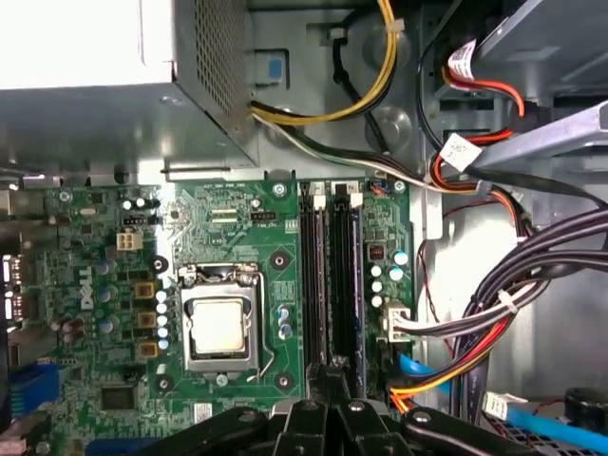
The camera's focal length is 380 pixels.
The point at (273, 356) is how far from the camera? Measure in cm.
Around 23.1 cm.

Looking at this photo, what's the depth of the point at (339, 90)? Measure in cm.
Around 24.0 cm.

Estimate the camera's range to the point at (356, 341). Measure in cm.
The point at (356, 341) sits about 21.5 cm away.

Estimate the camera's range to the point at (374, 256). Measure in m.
0.225 m or so.

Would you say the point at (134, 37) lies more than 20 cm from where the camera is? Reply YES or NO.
NO.

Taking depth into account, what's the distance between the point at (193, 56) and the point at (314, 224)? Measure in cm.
About 13.6 cm.

